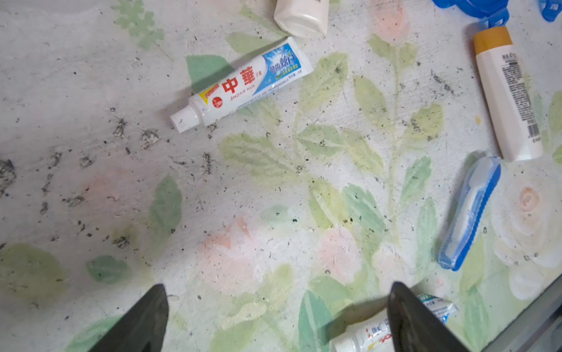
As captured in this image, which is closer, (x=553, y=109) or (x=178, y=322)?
(x=178, y=322)

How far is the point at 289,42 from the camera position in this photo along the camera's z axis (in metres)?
0.188

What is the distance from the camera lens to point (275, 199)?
188 mm

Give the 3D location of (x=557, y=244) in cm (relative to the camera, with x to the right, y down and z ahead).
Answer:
(28.4, 6.4, 29.2)

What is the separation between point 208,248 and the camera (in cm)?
17.3

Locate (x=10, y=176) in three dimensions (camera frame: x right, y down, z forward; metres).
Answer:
(-0.137, 0.000, 0.140)

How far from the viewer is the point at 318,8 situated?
0.570ft

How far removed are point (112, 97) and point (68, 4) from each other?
0.054 metres

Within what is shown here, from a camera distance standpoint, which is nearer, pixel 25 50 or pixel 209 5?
pixel 25 50

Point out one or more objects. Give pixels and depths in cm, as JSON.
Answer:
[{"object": "blue toothbrush", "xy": [470, 212], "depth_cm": 23.4}, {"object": "toothpaste tube", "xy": [241, 88], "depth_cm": 16.6}]

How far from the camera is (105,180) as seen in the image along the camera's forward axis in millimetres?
154

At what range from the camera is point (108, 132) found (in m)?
0.155

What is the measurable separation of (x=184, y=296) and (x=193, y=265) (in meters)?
0.017

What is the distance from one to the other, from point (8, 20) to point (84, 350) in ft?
0.546

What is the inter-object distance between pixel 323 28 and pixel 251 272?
0.158m

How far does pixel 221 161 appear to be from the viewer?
0.176m

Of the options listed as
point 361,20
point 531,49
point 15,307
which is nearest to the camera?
point 15,307

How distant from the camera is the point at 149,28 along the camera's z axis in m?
0.163
